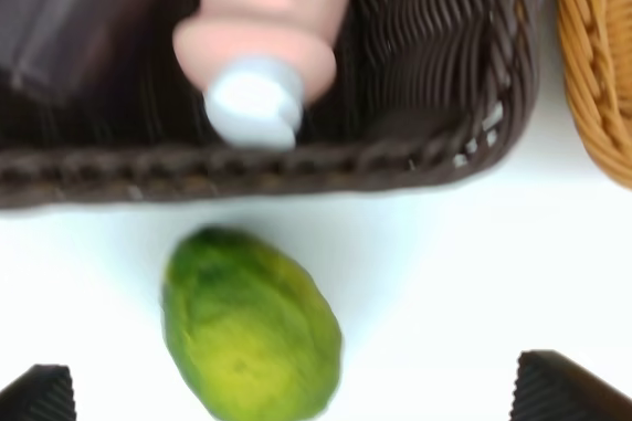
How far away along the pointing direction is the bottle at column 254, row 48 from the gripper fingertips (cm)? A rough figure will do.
8 centimeters.
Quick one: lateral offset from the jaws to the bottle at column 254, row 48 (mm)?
11 millimeters left.
